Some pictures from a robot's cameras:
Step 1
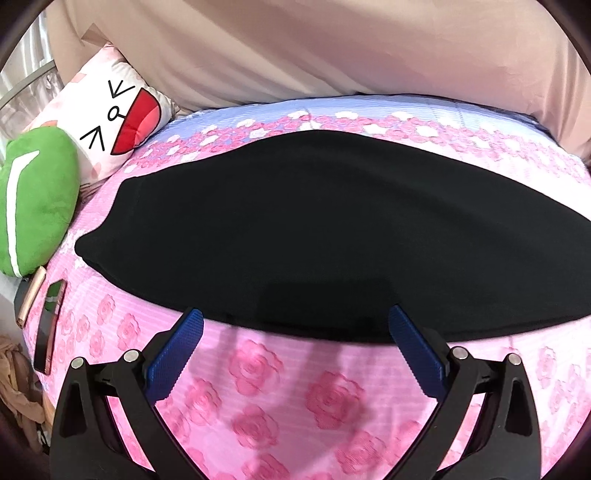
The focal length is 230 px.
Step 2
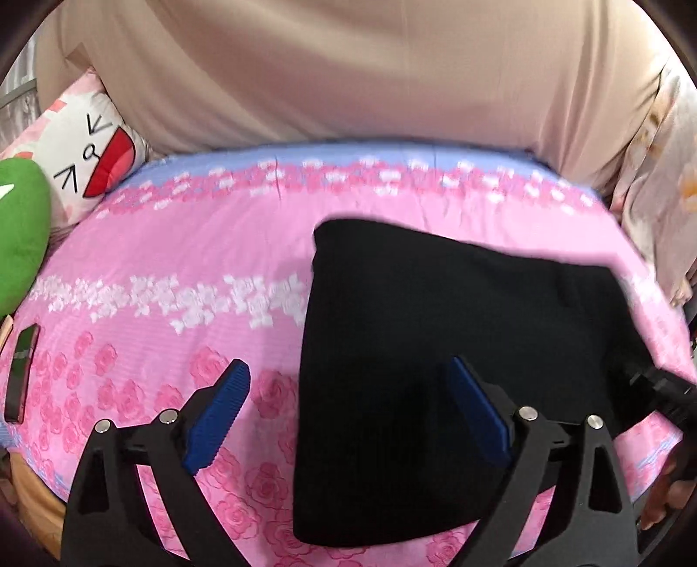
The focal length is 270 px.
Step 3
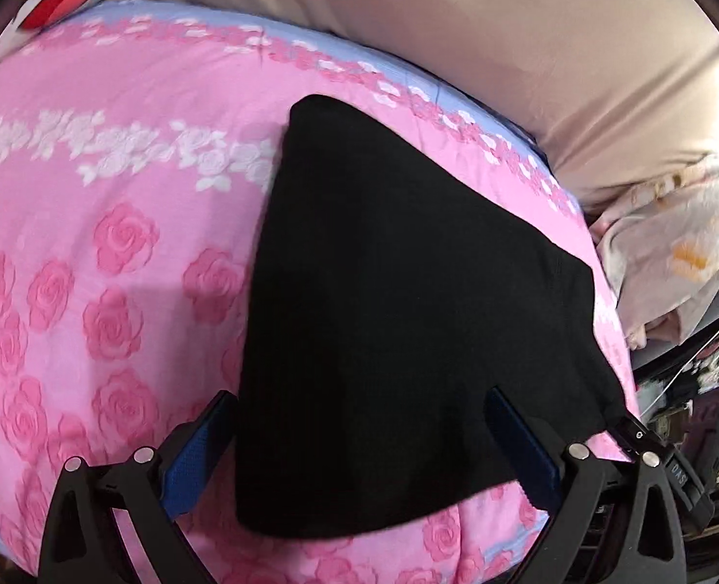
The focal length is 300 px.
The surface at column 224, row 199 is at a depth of 14.1 centimetres.
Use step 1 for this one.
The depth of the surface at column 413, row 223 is 16.0 centimetres.
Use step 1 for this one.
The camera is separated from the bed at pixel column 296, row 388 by 11.6 centimetres.
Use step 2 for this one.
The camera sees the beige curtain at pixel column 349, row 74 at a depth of 31.9 centimetres.
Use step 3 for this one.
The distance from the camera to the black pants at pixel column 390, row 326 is 14.1 centimetres.
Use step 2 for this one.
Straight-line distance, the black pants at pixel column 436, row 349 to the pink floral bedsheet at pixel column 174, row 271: 26.7 centimetres.
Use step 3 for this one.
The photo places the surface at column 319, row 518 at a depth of 9.1 centimetres.
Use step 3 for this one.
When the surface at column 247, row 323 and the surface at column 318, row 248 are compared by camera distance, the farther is the surface at column 318, row 248.
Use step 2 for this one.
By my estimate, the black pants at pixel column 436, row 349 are 15.2 centimetres from the camera.
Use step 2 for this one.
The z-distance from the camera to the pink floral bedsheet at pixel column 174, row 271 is 25.0 centimetres.
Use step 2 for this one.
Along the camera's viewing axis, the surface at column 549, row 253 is 27.8 centimetres out.
